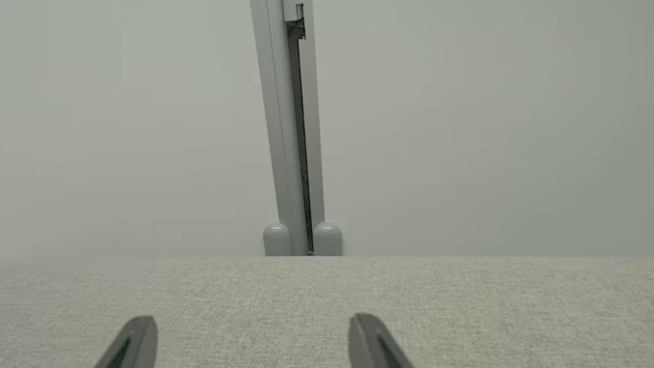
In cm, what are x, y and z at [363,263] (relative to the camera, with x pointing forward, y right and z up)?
(32.0, 2.4, -5.2)

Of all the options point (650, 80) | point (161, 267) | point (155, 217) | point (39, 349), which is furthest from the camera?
point (155, 217)

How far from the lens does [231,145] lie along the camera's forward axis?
639mm

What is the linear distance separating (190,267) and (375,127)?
0.346 m

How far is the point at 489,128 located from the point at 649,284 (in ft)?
1.123

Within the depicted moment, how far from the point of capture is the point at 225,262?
330 millimetres

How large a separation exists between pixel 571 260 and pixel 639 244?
0.393 meters

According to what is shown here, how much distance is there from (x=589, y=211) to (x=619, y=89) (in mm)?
138

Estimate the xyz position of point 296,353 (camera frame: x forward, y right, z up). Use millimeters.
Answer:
(218, -14, -80)

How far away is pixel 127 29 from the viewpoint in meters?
0.596

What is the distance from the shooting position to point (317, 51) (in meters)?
0.588

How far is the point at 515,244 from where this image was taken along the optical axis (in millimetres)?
648

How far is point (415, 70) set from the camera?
0.588 meters

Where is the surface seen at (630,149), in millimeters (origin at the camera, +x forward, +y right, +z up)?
(596, 328, 33)

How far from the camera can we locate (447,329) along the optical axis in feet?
0.779

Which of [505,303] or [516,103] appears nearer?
[505,303]

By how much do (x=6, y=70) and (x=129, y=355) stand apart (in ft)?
2.300

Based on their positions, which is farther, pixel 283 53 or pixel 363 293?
pixel 283 53

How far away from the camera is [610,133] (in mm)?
594

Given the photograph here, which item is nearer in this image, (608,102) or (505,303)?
(505,303)

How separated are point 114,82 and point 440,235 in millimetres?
470

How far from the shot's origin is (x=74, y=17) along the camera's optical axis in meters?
0.595

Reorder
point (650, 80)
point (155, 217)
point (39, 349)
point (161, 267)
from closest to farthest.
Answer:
point (39, 349) < point (161, 267) < point (650, 80) < point (155, 217)
